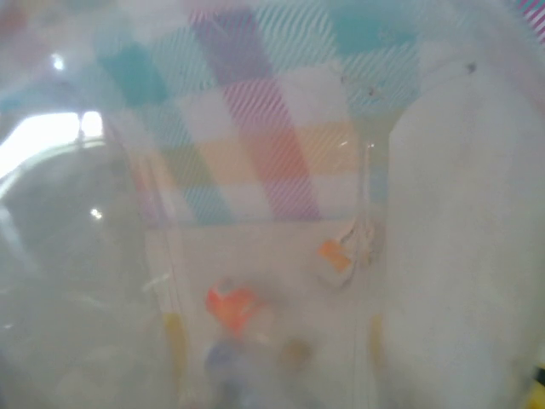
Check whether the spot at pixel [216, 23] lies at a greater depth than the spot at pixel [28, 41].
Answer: No
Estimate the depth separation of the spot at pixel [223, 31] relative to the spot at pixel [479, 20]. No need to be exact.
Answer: Roughly 0.08 meters
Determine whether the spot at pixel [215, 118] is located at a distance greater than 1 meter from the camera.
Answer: No
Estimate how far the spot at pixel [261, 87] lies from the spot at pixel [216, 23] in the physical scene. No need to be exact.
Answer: Roughly 0.10 meters
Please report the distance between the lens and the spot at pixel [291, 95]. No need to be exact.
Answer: Roughly 0.45 meters
